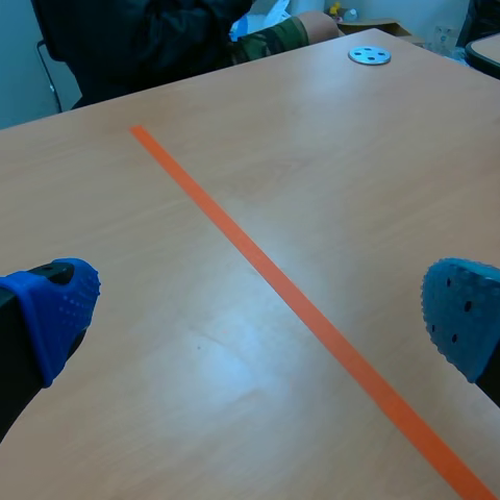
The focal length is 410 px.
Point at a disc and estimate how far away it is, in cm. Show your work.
Location: (369, 55)
Opposite edges: (348, 55), (390, 55)
Apparent span = 390 - 348 = 42 px
Real span ~ 7.1 cm
Distance = focal length * real span / apparent span = 410 * 7.1 / 42 = 69.3 cm
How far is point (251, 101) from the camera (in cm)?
58.5
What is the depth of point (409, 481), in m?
0.275
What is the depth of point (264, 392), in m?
0.316
